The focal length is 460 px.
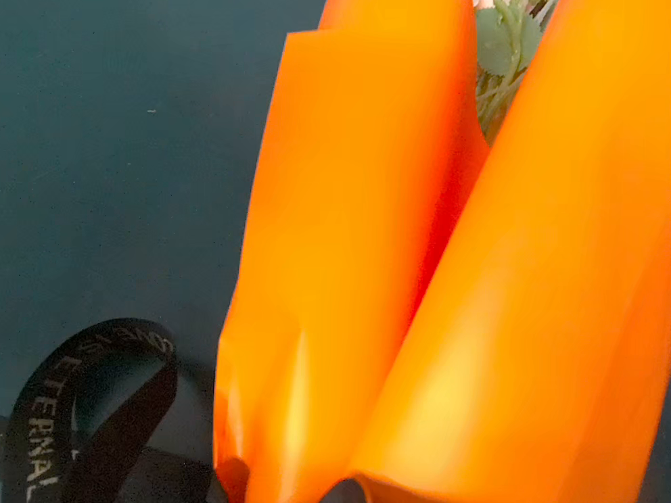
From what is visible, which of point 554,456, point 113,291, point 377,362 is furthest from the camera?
point 113,291

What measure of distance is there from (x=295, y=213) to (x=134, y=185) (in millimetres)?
175

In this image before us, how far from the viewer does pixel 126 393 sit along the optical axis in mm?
214

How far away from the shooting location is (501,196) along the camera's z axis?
0.367 feet

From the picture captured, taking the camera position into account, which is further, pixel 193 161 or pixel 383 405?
pixel 193 161

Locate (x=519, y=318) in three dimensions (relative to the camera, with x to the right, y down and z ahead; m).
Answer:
(0.042, 0.014, 0.101)

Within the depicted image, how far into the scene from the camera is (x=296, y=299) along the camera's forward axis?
0.438 ft

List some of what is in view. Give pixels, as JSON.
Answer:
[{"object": "black ribbon", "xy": [85, 462]}]

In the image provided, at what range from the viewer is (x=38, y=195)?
285mm

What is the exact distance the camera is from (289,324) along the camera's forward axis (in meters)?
0.13

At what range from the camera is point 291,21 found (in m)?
0.33

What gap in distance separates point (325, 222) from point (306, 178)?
0.051ft

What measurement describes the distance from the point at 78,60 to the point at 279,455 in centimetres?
33.5

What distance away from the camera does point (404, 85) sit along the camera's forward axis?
152 mm

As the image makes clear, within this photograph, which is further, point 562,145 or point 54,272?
point 54,272

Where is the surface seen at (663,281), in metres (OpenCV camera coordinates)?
(0.075, 0.007, 0.101)

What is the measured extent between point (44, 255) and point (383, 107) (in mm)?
215

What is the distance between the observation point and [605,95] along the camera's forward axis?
0.11 metres
